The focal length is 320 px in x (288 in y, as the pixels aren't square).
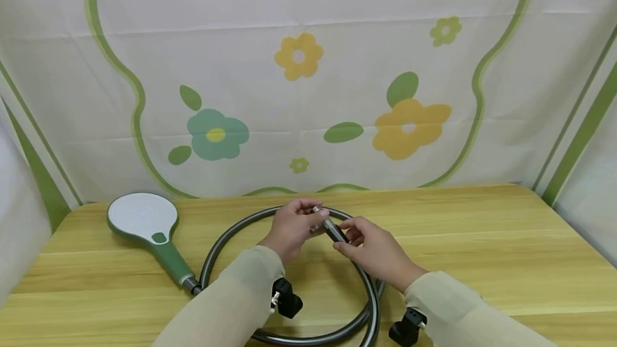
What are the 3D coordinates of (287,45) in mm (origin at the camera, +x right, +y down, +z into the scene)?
(-36, -231, 530)

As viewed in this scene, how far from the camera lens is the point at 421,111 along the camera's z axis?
2.123 feet

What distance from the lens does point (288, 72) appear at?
55.6 cm

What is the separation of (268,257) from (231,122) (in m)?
0.32

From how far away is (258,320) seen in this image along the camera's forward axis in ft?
1.19

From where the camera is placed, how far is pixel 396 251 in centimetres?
44.7

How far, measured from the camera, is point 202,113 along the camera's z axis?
596 mm

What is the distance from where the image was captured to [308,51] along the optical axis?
1.773ft

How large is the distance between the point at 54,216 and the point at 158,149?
26.6 cm

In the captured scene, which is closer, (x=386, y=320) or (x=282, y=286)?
(x=282, y=286)

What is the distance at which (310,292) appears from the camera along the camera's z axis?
516 mm

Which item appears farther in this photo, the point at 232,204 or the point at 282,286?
the point at 232,204

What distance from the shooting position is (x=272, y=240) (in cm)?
43.3

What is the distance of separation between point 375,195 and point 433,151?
0.510 feet

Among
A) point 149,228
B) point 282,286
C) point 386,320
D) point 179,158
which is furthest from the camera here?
point 179,158

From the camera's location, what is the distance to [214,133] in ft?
2.04

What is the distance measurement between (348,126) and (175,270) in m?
0.43

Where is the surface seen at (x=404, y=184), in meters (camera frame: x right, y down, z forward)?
(0.213, 0.028, 0.749)

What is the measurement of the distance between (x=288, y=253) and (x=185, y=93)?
1.199 ft

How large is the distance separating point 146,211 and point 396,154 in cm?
52.8

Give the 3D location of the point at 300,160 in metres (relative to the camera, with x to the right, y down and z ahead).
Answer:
(-0.017, -0.030, 0.677)

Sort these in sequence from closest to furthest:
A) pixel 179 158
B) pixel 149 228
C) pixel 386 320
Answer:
pixel 386 320
pixel 149 228
pixel 179 158

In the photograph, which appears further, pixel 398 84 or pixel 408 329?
pixel 398 84
